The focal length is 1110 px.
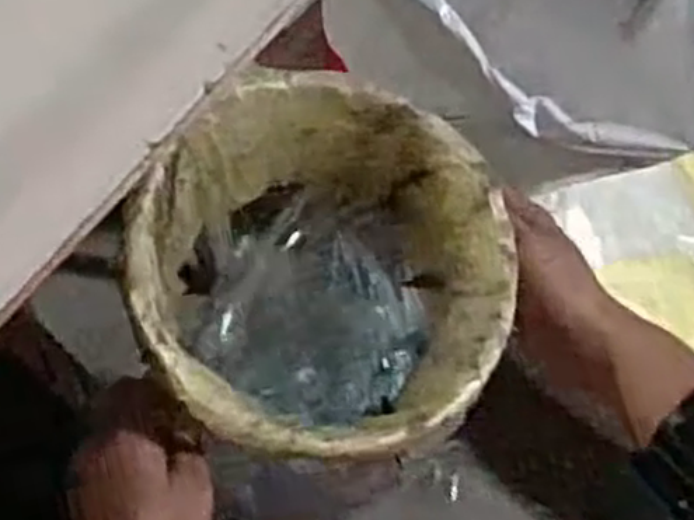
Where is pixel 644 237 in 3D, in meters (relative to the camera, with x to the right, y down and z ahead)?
(0.278, -0.022, 1.076)

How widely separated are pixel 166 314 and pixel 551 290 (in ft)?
0.633

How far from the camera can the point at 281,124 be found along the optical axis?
0.550 meters

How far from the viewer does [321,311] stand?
0.626 m

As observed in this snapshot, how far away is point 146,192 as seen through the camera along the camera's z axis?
1.621 feet

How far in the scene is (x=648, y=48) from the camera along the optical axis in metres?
0.998

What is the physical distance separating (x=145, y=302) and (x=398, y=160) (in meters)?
0.156

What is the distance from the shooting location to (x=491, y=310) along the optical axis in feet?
1.728

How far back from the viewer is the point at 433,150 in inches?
21.39

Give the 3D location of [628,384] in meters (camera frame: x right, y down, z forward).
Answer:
(0.132, 0.058, 0.542)

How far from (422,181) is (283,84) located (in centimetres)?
8.7

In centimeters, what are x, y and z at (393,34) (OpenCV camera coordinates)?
(3.7, -18.3, 89.6)

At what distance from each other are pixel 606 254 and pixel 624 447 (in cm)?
56.7

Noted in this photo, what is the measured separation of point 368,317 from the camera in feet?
2.062

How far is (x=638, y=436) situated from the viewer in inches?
21.36

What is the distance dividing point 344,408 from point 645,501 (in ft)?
0.536

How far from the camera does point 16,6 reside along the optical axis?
51.6cm
